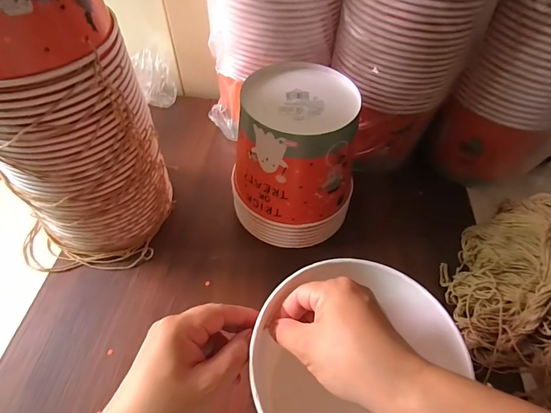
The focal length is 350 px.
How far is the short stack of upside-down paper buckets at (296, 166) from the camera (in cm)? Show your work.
Opposite edges: (304, 62), (285, 247)
True size ≈ 23.7 cm
Size in the image = √((304 − 285)² + (247 − 62)²) = 186 px
Depth = focal length × true size / size in the image = 350 × 23.7 / 186 = 44.6 cm
